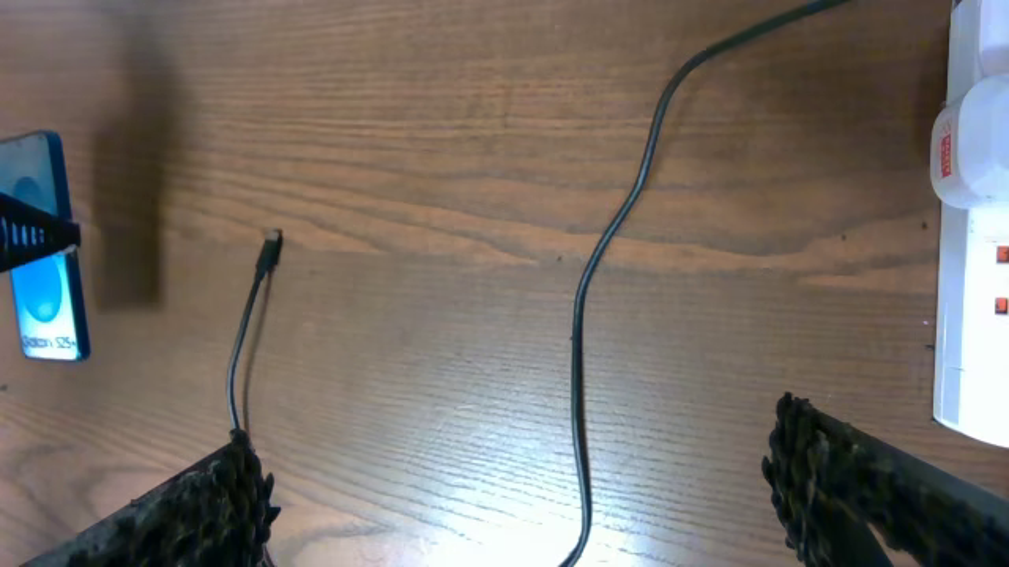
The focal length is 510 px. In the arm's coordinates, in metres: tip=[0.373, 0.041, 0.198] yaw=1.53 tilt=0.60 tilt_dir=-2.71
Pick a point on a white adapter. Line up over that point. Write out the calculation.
White adapter: at (971, 125)
Going straight down, the gripper lands at: (609, 376)
Error right in the image ≈ 0.147 m
Error up in the image ≈ 0.107 m
Image right, in the arm's axes = (cos(yaw), sin(yaw)) = (cos(1.53), sin(1.53)) = (0.041, 0.999)
Image up, in the arm's axes = (-sin(yaw), cos(yaw)) = (-0.999, 0.041)
Move = error right · image right + error up · image up = 0.147 · (0.041, 0.999) + 0.107 · (-0.999, 0.041) = (-0.101, 0.151) m
Target = tip + move = (0.373, 0.041) + (-0.101, 0.151) = (0.272, 0.192) m
Distance to move = √((-0.101)² + 0.151²) = 0.182 m
Lined up to begin with (within 0.02 m)? 0.182 ≥ 0.02, so no
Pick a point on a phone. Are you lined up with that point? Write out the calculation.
Phone: at (33, 167)
Going straight down, the gripper lands at: (609, 376)
Error right in the image ≈ -0.365 m
Error up in the image ≈ 0.129 m
Image right, in the arm's axes = (cos(yaw), sin(yaw)) = (cos(1.53), sin(1.53)) = (0.041, 0.999)
Image up, in the arm's axes = (-sin(yaw), cos(yaw)) = (-0.999, 0.041)
Move = error right · image right + error up · image up = -0.365 · (0.041, 0.999) + 0.129 · (-0.999, 0.041) = (-0.144, -0.359) m
Target = tip + move = (0.373, 0.041) + (-0.144, -0.359) = (0.229, -0.318) m
Distance to move = √((-0.144)² + (-0.359)²) = 0.387 m
Lined up (within 0.02 m)? 0.387 ≥ 0.02, so no
